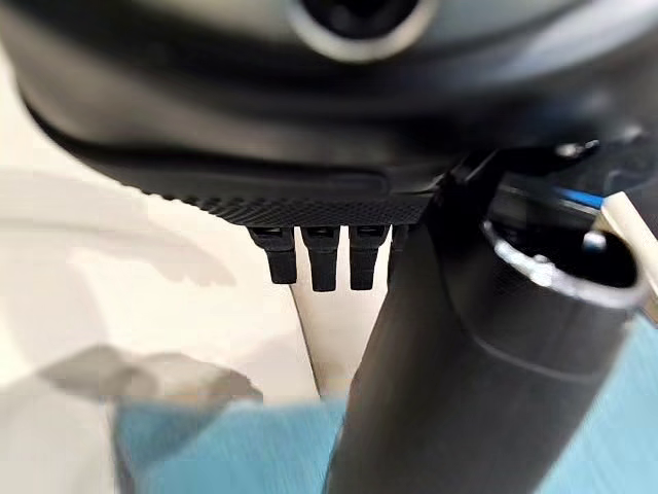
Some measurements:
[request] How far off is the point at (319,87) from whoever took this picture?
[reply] 4.3 centimeters.
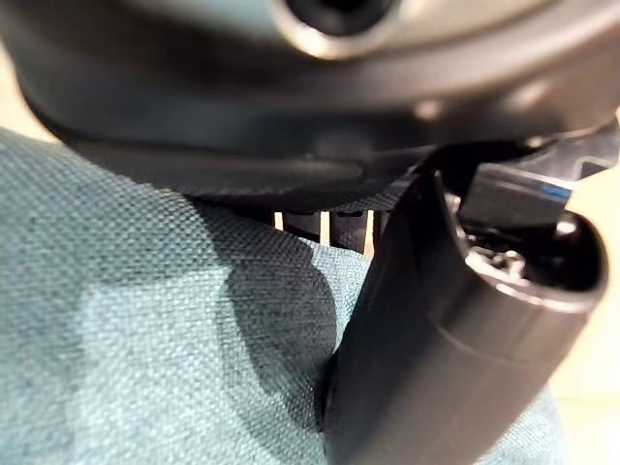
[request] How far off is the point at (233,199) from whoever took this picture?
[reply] 7.5 centimeters.
